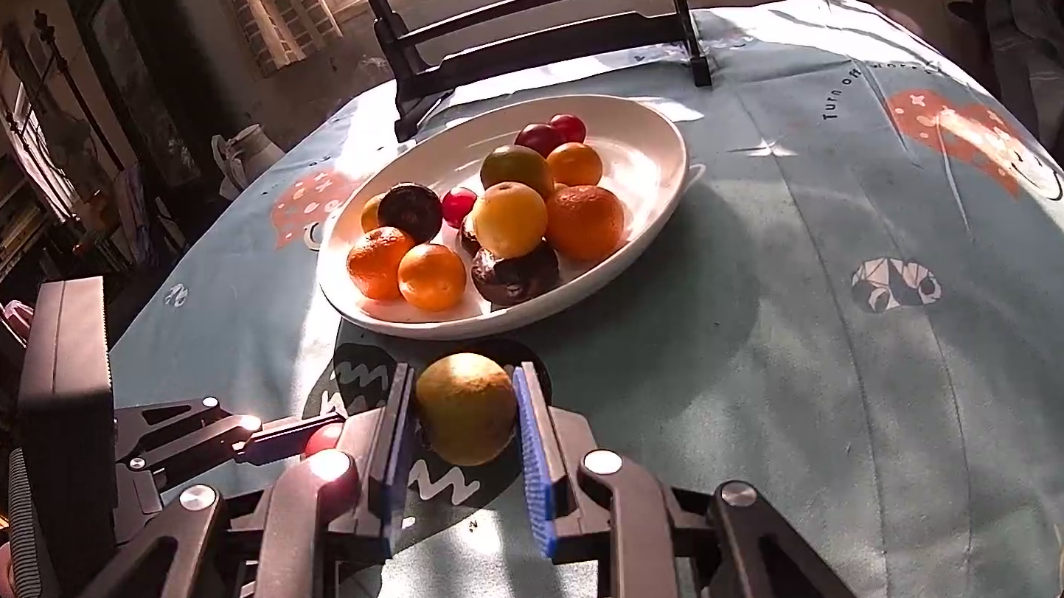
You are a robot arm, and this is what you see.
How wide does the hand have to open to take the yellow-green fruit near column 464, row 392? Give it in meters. I'd say 0.024 m.
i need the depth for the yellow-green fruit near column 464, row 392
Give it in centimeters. 10.7 cm, roughly.
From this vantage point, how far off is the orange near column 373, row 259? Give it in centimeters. The orange near column 373, row 259 sits about 26.2 cm away.
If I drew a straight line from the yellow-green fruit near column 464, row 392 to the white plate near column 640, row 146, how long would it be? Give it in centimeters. I get 24.9 cm.
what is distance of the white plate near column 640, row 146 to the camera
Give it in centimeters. The white plate near column 640, row 146 sits about 29.4 cm away.
